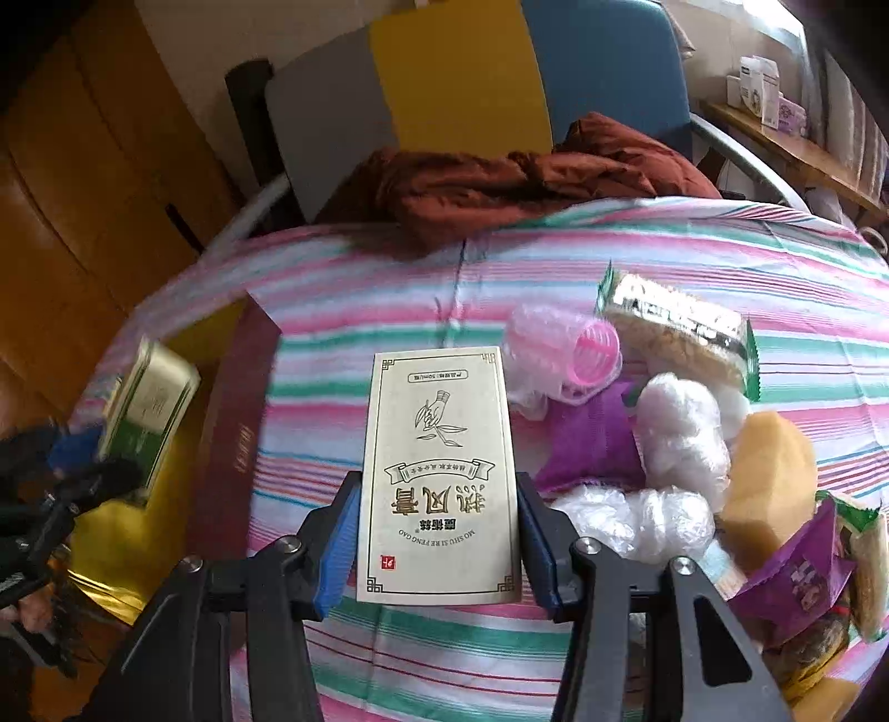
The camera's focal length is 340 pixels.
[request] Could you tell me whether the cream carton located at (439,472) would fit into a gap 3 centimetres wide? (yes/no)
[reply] no
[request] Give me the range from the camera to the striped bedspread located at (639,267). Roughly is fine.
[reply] Its depth is about 23 centimetres.
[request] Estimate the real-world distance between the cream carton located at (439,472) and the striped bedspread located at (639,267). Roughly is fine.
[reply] Looks like 24 centimetres.
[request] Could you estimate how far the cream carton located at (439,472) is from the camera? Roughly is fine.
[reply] It's 11 centimetres away.
